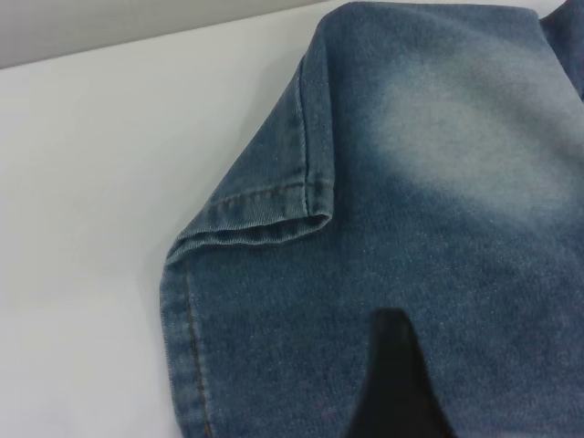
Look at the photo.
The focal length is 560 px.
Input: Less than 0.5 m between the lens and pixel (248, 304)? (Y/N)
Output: Y
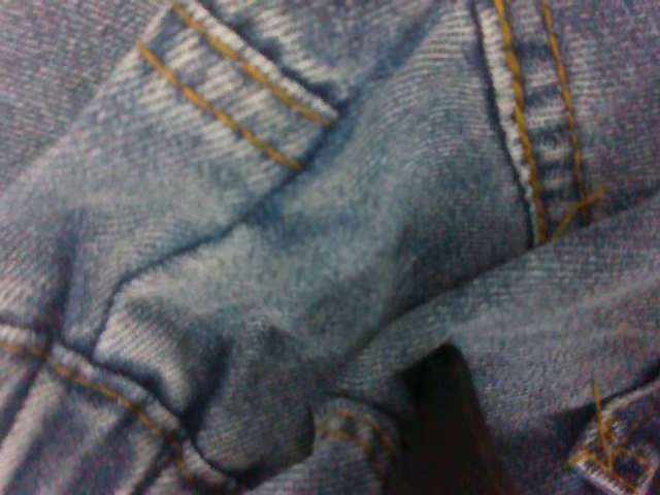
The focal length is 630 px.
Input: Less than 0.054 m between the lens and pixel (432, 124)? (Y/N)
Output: N
